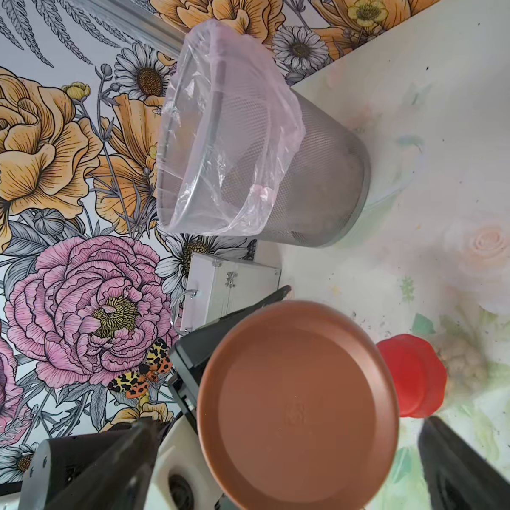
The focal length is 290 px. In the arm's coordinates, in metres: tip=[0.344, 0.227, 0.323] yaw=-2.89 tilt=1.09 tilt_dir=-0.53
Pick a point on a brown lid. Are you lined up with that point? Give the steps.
Brown lid: at (298, 406)
Spot straight below the gripper: (320, 422)
Gap right in the image: about -0.006 m
Gap up in the image: about 0.005 m
Image right, in the arm's axes = (cos(yaw), sin(yaw)) = (cos(-2.89), sin(-2.89)) = (-0.969, -0.249)
Image up, in the arm's axes = (-sin(yaw), cos(yaw)) = (0.249, -0.969)
Move = gap right * image right + gap up * image up = -0.006 * (-0.969, -0.249) + 0.005 * (0.249, -0.969) = (0.007, -0.003) m
Target = tip + move = (0.344, 0.227) + (0.007, -0.003) = (0.351, 0.224) m
Distance to move = sqrt(0.007^2 + (-0.003)^2) = 0.008 m
Lined up (within 0.02 m)? 0.008 < 0.02, so yes
